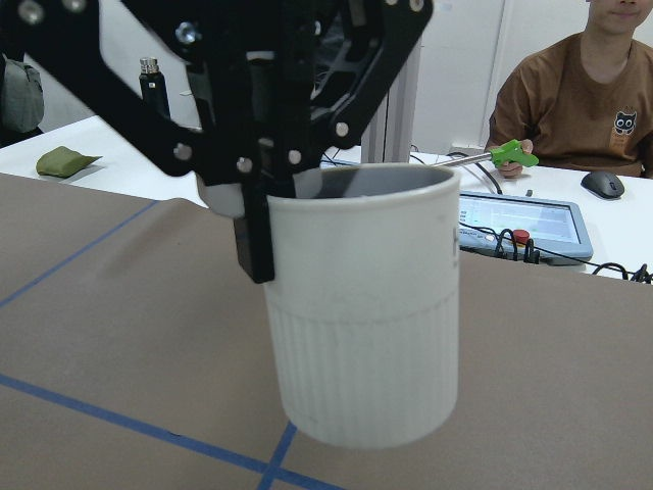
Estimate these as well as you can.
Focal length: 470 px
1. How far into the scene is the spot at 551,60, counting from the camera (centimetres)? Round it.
Approx. 133 cm
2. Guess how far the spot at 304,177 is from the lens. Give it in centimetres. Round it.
Approx. 17 cm
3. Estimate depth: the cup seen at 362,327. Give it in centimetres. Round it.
Approx. 17 cm
